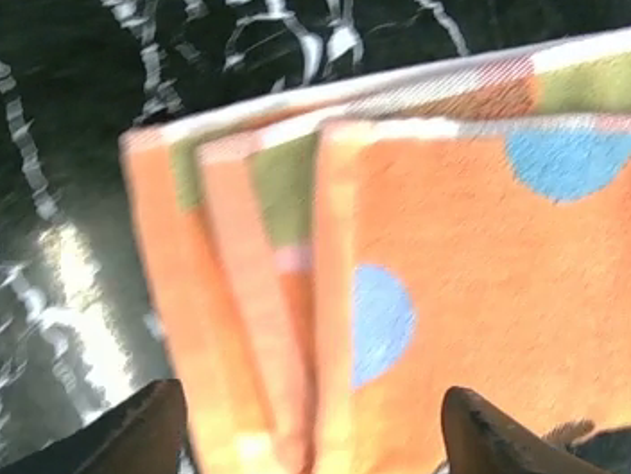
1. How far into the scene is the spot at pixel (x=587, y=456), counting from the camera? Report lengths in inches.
10 in.
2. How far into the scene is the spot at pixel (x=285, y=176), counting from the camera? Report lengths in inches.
8 in.
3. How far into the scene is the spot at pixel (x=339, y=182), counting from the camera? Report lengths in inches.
9 in.
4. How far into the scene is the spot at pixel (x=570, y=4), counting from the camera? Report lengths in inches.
9 in.
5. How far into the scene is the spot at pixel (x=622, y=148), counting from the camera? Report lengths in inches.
9 in.
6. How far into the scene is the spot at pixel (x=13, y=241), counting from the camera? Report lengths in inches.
9 in.
